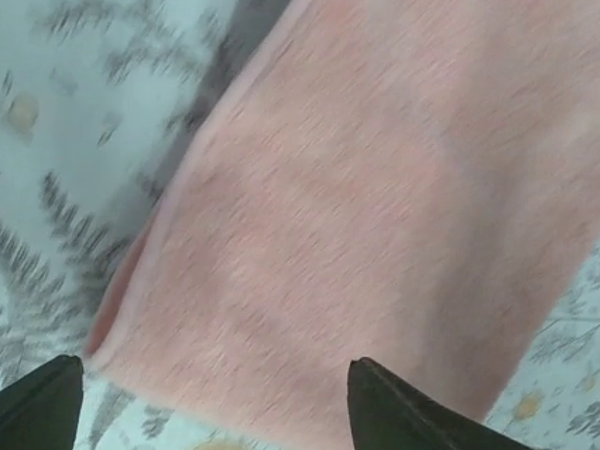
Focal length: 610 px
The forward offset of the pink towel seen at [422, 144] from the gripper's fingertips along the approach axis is 3.7 in.
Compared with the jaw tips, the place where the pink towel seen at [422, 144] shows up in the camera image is higher.
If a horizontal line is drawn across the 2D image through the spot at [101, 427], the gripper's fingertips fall above it.
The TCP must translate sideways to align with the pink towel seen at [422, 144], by 2.8 in right.
